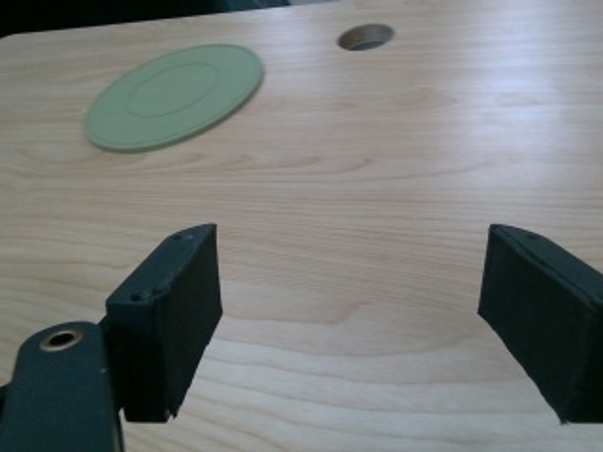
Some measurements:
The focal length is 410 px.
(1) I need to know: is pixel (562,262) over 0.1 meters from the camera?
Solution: No
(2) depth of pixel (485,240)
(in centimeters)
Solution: Approximately 18.9 centimeters
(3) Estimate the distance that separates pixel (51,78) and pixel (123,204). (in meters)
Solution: Approximately 0.277 meters
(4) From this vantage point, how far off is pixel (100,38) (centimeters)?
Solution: Approximately 50.3 centimeters
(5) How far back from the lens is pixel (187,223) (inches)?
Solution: Approximately 9.7 inches
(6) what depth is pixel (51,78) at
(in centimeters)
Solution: Approximately 45.1 centimeters
